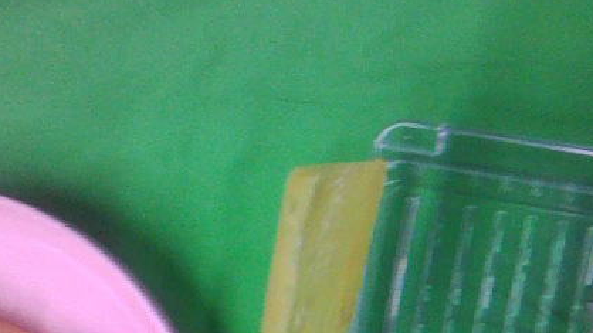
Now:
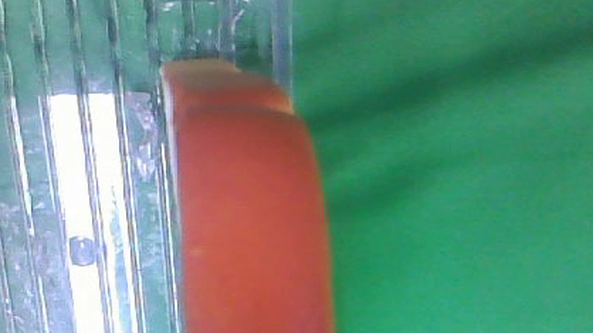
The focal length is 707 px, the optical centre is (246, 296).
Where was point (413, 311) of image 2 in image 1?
out of view
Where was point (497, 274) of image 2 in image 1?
out of view
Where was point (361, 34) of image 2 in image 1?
out of view
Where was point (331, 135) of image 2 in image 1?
out of view
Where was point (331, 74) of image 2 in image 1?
out of view
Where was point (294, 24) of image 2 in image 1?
out of view
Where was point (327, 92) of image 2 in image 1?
out of view
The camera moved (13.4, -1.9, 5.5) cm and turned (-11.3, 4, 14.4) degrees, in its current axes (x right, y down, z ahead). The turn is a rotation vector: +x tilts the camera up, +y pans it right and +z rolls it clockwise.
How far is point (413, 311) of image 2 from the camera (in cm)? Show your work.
In image 1: out of view, so can't triangulate
Estimated depth ~ 23.2 cm
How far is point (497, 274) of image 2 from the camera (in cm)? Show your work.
In image 1: out of view, so can't triangulate
Estimated depth ~ 22.7 cm
